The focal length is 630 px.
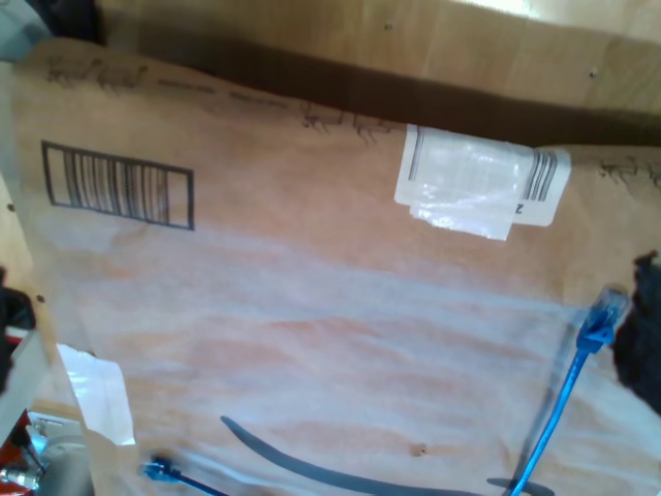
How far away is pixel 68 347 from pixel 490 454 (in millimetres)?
319

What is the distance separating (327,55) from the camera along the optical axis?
0.36m

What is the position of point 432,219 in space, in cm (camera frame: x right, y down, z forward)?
(5.0, -1.5, 29.9)

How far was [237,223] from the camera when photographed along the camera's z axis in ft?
1.03

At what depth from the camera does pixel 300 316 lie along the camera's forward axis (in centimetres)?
38.8

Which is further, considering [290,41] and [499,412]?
[499,412]

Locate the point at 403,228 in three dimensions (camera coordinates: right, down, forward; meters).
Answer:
(0.036, -0.011, 0.303)

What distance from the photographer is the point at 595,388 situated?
390 millimetres

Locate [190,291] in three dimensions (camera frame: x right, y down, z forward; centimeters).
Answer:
(-8.2, 2.4, 37.5)

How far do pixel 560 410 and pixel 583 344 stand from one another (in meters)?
0.09

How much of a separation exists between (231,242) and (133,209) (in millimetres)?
51

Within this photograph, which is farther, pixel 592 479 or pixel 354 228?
pixel 592 479

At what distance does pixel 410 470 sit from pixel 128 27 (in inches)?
14.67

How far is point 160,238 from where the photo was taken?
13.13 inches

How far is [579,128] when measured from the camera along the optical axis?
358mm

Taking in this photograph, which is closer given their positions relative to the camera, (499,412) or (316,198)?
(316,198)

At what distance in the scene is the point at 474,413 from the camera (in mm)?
433

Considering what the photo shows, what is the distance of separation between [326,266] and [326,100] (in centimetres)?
10.9

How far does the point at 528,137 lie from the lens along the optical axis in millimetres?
367

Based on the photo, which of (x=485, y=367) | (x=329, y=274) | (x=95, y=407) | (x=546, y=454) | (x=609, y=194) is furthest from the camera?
(x=95, y=407)

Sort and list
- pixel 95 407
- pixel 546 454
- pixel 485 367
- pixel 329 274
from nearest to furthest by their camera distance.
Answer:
pixel 329 274
pixel 485 367
pixel 546 454
pixel 95 407

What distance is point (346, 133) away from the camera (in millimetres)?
288

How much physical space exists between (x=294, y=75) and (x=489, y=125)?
4.60 inches
